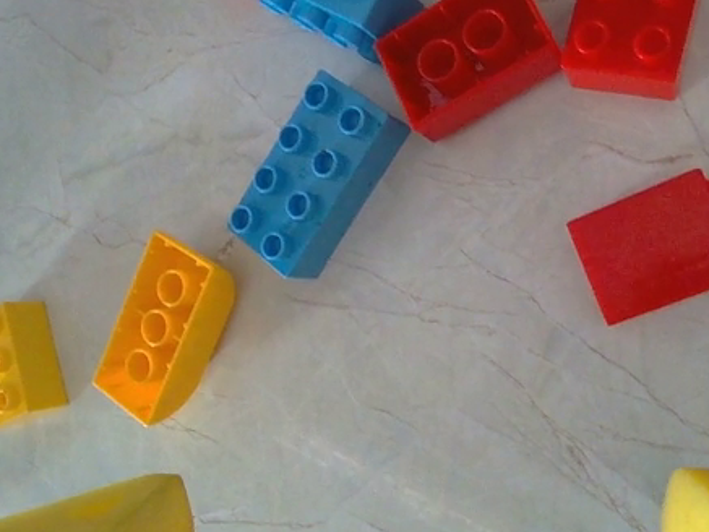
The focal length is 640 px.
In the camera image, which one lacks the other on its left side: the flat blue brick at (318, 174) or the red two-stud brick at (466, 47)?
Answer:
The flat blue brick.
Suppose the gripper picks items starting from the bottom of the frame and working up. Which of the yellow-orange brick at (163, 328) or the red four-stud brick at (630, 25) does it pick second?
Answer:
The red four-stud brick.
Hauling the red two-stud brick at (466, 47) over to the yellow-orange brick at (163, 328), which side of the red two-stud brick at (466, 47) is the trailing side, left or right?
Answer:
Right.
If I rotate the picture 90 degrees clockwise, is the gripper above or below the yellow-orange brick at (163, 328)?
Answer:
Below.
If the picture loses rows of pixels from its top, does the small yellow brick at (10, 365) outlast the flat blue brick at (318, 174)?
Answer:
Yes.
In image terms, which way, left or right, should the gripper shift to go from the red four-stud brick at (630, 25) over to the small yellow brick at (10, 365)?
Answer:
Left.
